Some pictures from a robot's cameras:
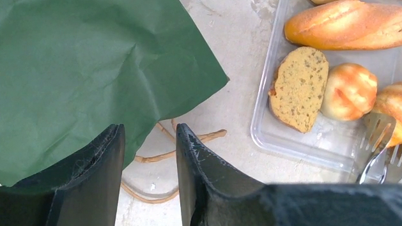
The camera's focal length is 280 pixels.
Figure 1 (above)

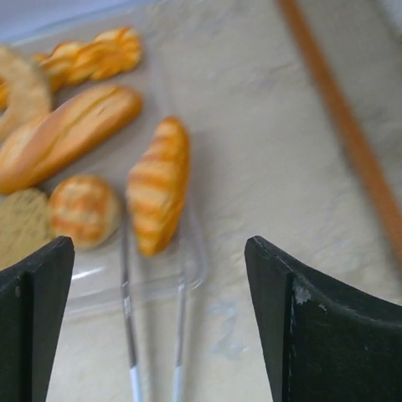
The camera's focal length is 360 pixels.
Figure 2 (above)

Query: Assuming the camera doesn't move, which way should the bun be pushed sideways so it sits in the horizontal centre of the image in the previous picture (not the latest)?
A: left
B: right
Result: A
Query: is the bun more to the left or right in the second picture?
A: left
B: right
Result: A
